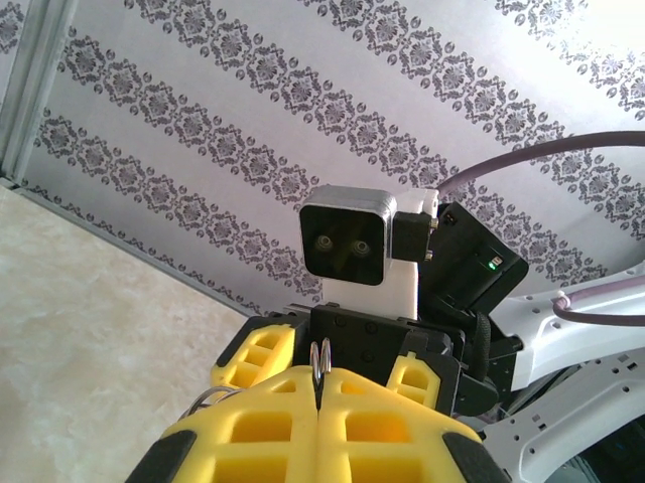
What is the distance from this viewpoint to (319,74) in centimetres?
58.3

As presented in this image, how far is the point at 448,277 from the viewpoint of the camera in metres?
0.26

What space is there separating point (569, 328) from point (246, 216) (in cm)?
50.2

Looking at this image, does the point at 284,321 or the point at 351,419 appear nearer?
the point at 351,419

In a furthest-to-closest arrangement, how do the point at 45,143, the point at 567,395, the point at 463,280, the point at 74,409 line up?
the point at 45,143
the point at 567,395
the point at 74,409
the point at 463,280

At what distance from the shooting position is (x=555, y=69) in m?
0.56

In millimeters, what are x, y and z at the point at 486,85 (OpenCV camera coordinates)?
(250, -235, 578)

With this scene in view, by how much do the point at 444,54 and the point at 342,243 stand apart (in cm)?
49.4

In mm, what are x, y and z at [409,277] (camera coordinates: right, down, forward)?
(47, 16, 198)

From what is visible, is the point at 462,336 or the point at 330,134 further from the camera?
the point at 330,134

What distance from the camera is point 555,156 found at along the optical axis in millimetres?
615

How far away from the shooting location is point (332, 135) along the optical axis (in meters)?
0.62

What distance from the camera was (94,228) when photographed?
0.67 meters

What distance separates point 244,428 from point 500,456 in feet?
1.49

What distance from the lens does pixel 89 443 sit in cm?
36.5

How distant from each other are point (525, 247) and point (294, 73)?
0.48 metres

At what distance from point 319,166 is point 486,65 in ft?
0.93

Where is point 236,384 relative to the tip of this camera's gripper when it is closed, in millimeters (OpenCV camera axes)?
(-34, 25, 72)

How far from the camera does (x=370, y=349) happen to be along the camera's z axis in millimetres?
201

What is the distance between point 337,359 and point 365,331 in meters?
0.02

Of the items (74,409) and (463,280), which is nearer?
(463,280)

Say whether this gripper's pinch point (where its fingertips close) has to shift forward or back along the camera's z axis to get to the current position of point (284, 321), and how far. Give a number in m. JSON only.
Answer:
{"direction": "forward", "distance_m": 0.105}

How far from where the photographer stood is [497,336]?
0.30m

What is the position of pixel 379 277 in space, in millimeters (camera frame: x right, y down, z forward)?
(31, 16, 193)

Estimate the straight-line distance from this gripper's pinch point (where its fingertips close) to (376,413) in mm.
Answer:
24

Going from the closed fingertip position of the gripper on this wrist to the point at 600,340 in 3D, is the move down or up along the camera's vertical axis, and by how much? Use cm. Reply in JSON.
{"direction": "down", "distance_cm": 4.2}

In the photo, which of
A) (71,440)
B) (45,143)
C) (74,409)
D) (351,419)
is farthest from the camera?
(45,143)
